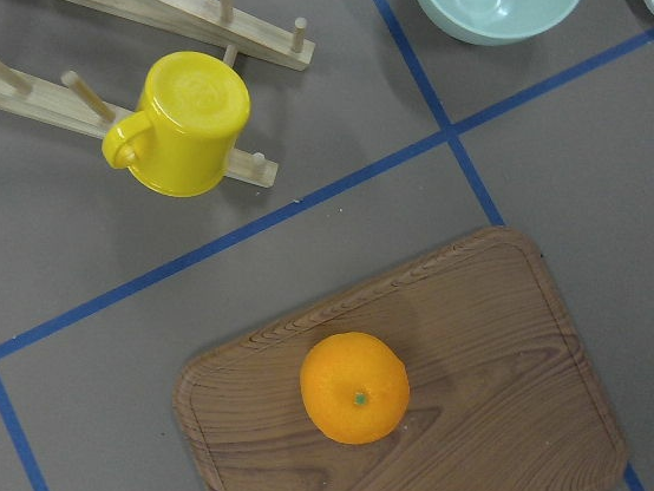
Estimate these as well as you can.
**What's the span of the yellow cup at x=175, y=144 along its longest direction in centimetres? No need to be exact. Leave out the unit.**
9

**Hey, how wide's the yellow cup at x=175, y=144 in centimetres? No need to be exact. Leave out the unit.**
6

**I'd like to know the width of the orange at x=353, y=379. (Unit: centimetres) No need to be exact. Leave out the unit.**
7

